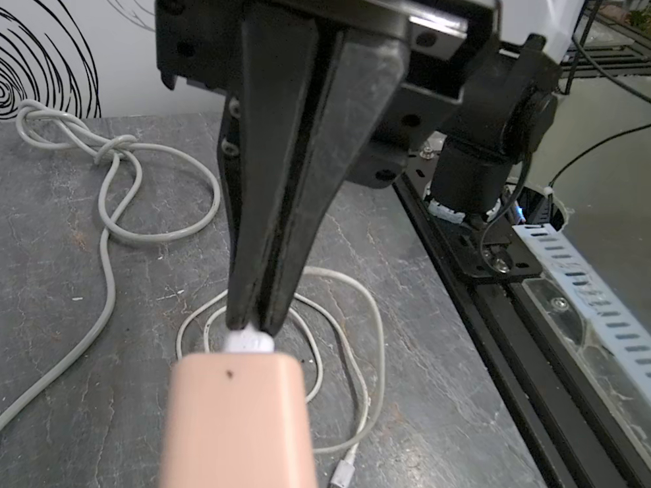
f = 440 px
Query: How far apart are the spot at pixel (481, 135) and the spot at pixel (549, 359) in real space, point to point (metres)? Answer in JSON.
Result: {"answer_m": 0.174}
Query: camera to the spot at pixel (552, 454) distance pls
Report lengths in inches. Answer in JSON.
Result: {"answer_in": 11.9}
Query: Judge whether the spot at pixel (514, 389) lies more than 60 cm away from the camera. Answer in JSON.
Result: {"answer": false}
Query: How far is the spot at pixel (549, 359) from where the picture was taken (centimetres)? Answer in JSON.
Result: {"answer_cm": 36.5}
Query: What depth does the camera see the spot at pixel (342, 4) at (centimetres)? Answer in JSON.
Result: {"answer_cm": 13.0}
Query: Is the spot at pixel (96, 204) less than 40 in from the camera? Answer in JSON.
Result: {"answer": true}
